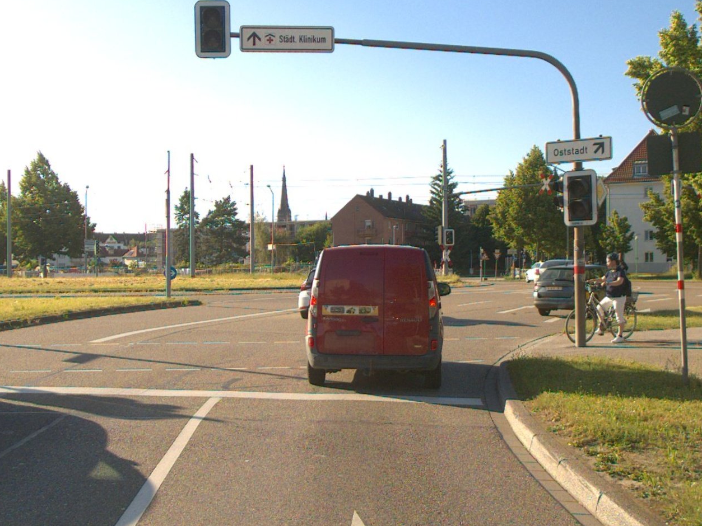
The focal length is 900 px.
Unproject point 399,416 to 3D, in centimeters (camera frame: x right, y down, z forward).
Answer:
(49, 148, 915)

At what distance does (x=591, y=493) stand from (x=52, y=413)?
5.46 meters

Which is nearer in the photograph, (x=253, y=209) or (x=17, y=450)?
(x=17, y=450)

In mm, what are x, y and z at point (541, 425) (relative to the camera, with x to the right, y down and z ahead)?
(1703, 1386, 8156)

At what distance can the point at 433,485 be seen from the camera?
6.43 meters

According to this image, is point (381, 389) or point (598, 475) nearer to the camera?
point (598, 475)

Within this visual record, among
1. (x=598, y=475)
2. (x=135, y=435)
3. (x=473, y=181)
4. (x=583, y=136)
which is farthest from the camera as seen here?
(x=473, y=181)

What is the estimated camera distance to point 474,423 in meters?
8.90

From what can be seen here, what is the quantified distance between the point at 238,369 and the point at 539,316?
45.0ft

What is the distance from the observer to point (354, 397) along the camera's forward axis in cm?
1050

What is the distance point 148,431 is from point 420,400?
134 inches

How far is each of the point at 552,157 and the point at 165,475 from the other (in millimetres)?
12428

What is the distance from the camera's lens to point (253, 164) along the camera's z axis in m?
71.8

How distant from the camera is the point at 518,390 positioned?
34.2 feet

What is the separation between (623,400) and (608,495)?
3078 mm

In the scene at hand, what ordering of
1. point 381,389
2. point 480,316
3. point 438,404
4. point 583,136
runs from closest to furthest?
point 438,404, point 381,389, point 583,136, point 480,316

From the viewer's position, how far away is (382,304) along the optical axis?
1088cm

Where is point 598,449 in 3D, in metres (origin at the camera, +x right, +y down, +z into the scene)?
(1.91, 1.37, 7.06)

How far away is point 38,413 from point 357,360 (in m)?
3.73

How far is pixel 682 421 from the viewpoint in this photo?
7848mm

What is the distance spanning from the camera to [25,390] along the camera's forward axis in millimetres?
10586

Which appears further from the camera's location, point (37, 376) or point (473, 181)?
point (473, 181)

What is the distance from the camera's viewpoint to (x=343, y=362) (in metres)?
10.9
